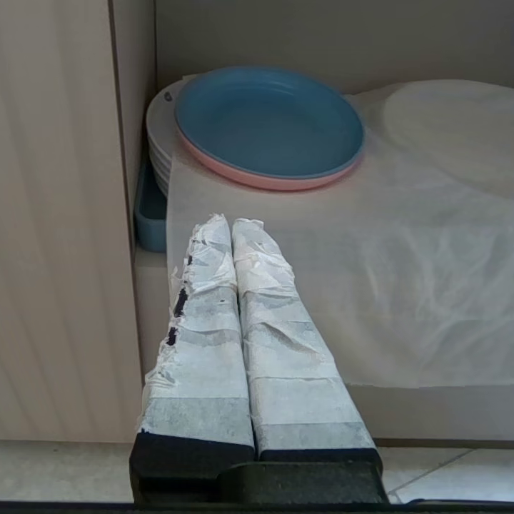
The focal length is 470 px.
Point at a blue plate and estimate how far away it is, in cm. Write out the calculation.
Position in the image: (262, 116)
Endpoints: (176, 103), (362, 140)
Size in the image = sqrt((362 - 176)^2 + (140 - 103)^2) = 190 px
True size ≈ 19.0 cm
Depth = focal length * true size / size in the image = 470 * 19.0 / 190 = 47.0 cm
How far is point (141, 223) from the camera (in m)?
0.421
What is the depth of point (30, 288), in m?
0.426
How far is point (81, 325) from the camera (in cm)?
46.3
